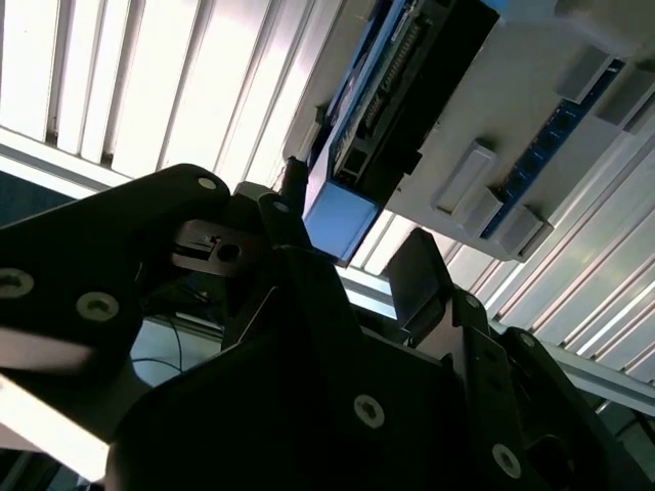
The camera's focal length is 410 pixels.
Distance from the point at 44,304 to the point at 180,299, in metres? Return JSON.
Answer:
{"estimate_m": 1.292}
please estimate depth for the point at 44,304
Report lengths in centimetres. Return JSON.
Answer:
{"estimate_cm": 6.0}
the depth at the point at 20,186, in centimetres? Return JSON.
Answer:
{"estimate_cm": 123.1}
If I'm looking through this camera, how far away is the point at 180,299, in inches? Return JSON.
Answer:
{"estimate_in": 50.1}
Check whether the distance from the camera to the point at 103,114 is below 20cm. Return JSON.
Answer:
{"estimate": false}
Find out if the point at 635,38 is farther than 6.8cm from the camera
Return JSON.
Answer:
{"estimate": true}
